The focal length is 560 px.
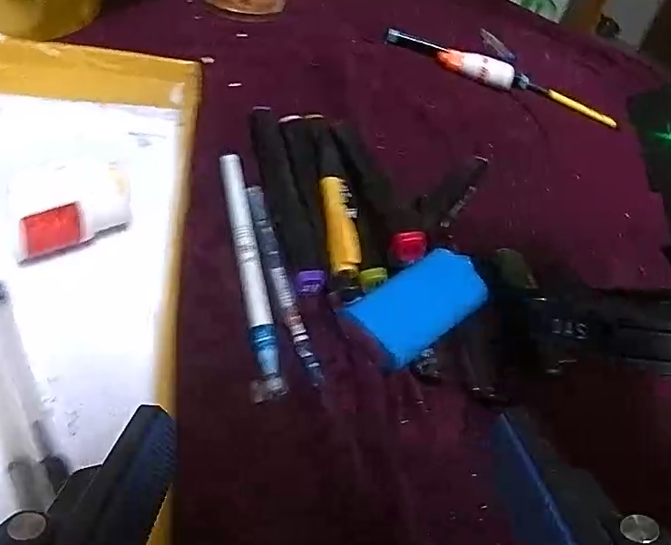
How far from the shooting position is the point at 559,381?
0.265 m

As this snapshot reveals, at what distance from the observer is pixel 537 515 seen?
0.083m

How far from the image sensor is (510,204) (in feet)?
1.200

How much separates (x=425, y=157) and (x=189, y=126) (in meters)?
0.175

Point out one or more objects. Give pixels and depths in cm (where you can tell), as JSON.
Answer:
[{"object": "clear pen", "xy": [6, 359]}, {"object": "white-and-red eraser-like block", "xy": [74, 209], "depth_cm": 21.2}]

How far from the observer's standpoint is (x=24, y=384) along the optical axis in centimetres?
17.6

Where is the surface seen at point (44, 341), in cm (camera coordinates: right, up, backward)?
(-11.1, -2.7, -19.2)

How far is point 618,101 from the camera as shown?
0.621m

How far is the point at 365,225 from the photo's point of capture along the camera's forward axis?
27.9 cm

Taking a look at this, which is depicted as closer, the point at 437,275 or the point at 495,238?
the point at 437,275

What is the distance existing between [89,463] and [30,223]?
10.0 centimetres

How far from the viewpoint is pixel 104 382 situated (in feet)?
0.621

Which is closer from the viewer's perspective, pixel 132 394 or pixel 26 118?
pixel 132 394

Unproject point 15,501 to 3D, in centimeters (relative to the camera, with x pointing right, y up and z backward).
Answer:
(-10.2, -7.3, -14.6)

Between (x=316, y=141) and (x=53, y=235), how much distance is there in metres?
0.168

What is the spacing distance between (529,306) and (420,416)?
66mm

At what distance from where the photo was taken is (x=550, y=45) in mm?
686
